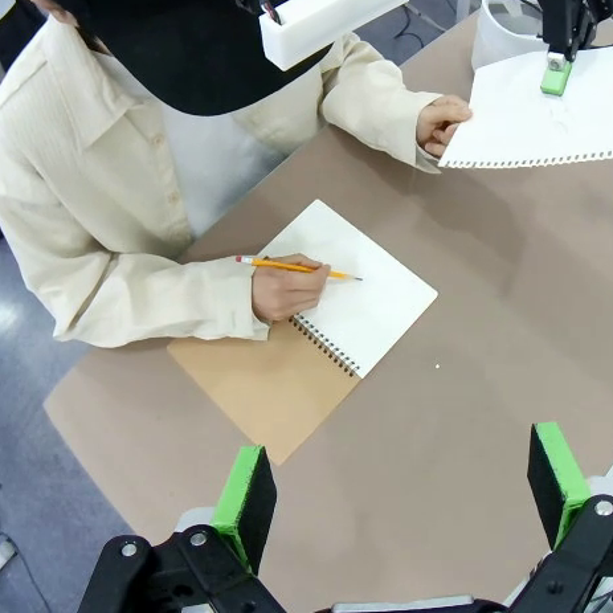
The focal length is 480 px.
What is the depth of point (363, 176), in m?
0.64
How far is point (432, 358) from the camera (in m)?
0.56
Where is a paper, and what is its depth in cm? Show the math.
Position in the image: (362, 318)
Edge pixels: (286, 228), (400, 336)
Apparent size = √((400 - 286)² + (336 - 228)²) = 157 px
Physical size ≈ 20.6 cm
Distance from the camera = focal length · physical size / apparent size = 480 · 20.6 / 157 = 63.0 cm
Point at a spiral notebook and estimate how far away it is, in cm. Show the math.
Position in the image: (276, 387)
Edge pixels: (221, 409), (381, 247)
Apparent size = √((381 - 221)² + (409 - 247)²) = 228 px
Physical size ≈ 28.2 cm
Distance from the camera = focal length · physical size / apparent size = 480 · 28.2 / 228 = 59.4 cm
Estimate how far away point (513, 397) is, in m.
0.54
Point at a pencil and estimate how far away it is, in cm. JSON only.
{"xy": [253, 261], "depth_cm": 54.1}
